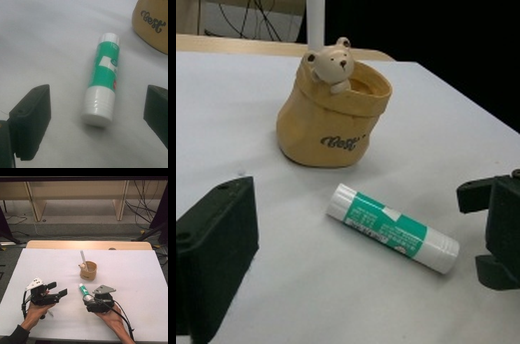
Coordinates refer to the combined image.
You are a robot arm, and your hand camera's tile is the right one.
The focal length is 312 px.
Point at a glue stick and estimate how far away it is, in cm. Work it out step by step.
Pixel: (393, 228)
Edges: (331, 197), (455, 260)
Size in pixels = √((455 - 331)² + (260 - 197)²) = 139 px
True size ≈ 9.7 cm
Distance = focal length × true size / size in pixels = 312 × 9.7 / 139 = 21.8 cm
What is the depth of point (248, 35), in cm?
196.3
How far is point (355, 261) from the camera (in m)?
0.212
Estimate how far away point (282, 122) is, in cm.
25.9
